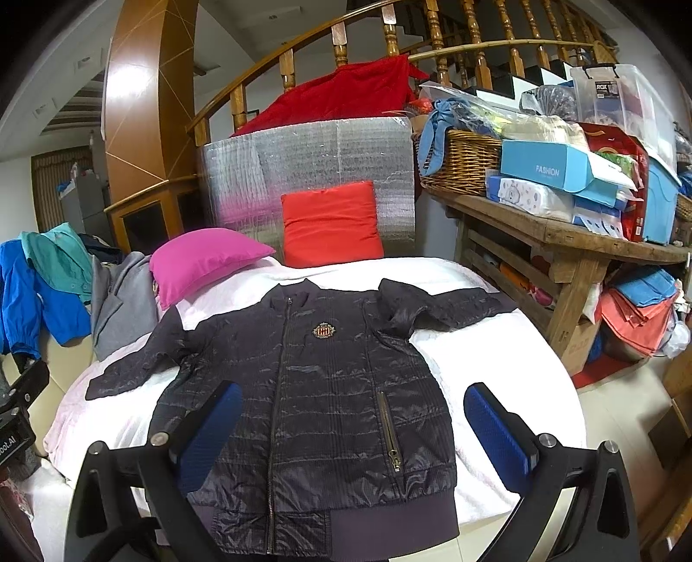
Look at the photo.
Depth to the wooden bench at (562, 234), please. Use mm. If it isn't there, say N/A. 409
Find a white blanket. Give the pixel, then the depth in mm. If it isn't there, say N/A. (510, 355), 463mm
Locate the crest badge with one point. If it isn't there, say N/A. (325, 331)
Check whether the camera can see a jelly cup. no
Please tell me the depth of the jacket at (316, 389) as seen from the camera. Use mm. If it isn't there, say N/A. 409
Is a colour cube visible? no
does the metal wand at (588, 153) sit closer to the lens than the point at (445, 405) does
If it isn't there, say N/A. N/A
